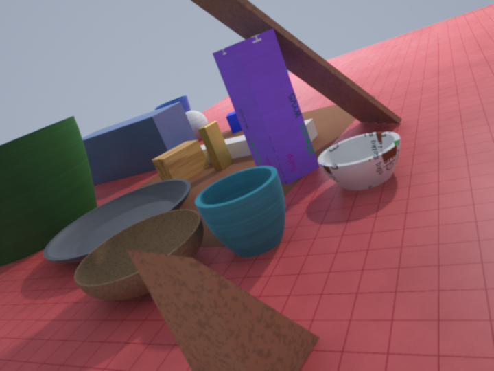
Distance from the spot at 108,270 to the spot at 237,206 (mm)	134
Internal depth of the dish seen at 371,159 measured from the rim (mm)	23
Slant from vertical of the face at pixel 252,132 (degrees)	0
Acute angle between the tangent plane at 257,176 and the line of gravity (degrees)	3
